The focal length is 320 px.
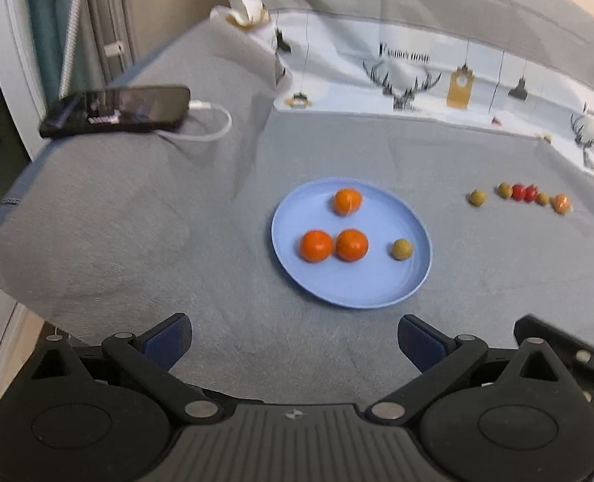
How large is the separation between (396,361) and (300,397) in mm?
108

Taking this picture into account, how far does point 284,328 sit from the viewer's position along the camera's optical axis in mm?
318

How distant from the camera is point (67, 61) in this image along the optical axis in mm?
464

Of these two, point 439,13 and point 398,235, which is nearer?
point 398,235

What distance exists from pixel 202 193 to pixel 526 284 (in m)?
0.45

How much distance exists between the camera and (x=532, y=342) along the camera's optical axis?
8.0cm

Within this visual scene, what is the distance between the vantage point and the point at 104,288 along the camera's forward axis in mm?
190

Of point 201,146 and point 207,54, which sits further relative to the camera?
point 207,54

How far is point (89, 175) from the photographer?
22.0 centimetres

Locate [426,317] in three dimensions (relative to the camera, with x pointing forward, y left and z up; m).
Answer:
(0.341, -0.150, -0.089)

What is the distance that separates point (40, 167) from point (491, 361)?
33.6cm

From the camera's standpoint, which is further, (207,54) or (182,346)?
(207,54)

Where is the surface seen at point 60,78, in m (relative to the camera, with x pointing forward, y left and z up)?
(0.593, 0.636, 0.437)

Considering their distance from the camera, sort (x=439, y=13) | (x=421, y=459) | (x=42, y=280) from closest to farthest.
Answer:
1. (x=421, y=459)
2. (x=42, y=280)
3. (x=439, y=13)

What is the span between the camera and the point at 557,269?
15.57 inches

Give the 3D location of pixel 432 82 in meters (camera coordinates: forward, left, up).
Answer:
(0.639, -0.321, 0.376)

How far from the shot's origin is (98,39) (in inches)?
22.85

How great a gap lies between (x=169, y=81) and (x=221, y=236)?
20.3cm

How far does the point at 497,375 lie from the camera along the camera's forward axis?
0.260 ft

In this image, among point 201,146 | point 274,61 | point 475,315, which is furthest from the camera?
point 274,61

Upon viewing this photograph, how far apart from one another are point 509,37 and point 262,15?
571mm

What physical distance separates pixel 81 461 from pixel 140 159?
26.0 cm

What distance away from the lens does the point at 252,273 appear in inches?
13.44
